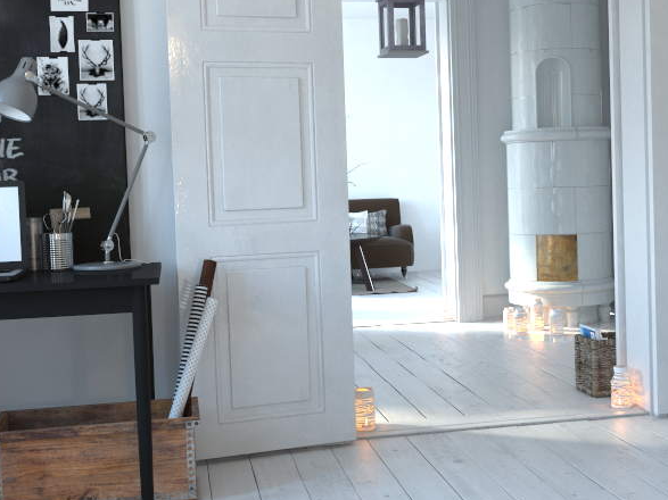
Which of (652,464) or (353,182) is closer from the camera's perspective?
(652,464)

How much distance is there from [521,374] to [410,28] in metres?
1.92

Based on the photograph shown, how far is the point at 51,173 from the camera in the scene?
3740 millimetres

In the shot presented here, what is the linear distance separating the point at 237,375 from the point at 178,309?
33 centimetres

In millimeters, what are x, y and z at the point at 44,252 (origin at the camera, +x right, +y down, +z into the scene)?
(-987, 9, 3516)

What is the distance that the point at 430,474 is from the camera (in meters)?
3.53

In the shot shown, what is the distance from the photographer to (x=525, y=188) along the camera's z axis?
22.2 ft

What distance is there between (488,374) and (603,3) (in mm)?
3375

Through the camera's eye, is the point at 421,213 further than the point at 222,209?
Yes

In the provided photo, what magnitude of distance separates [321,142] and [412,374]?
6.29 ft

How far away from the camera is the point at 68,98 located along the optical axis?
3.44 m

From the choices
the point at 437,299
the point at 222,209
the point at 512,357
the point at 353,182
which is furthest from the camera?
the point at 353,182

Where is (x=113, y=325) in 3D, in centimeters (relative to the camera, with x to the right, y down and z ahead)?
(-83, 28, 387)

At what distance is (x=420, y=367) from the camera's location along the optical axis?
5532 mm

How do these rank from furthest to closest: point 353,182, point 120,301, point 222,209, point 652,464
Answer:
point 353,182 > point 222,209 > point 652,464 > point 120,301

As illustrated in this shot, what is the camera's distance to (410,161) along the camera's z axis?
1116 centimetres

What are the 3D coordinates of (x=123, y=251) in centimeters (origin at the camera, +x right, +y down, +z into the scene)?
(-78, 1, 380)

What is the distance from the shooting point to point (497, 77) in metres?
7.16

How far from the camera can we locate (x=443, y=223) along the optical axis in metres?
7.43

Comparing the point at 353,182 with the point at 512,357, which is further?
the point at 353,182

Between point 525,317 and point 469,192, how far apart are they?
1.10m

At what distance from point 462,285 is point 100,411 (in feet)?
13.1

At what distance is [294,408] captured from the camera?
3.89m
